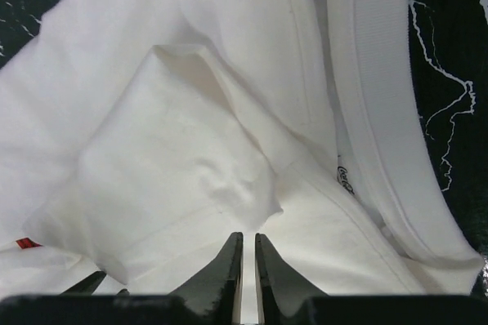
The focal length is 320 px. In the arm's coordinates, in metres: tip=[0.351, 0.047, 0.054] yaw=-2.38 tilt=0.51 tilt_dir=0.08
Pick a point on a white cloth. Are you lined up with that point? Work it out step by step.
White cloth: pixel (158, 127)
Spot straight below the gripper: (267, 211)
Gap right in the image ≈ -0.064 m
Gap up in the image ≈ 0.037 m
Image right, in the arm's axes = (cos(yaw), sin(yaw)) = (cos(-2.38), sin(-2.38)) = (-0.724, -0.690)
Image up, in the arm's axes = (-sin(yaw), cos(yaw)) = (0.690, -0.724)
Move = gap right · image right + gap up · image up = -0.064 · (-0.724, -0.690) + 0.037 · (0.690, -0.724) = (0.072, 0.017) m
New position = tip + move = (0.351, 0.047) + (0.072, 0.017) = (0.423, 0.064) m
Distance to move = √(0.072² + 0.017²) = 0.074 m
Lined up (within 0.02 m)? 0.074 ≥ 0.02, so no
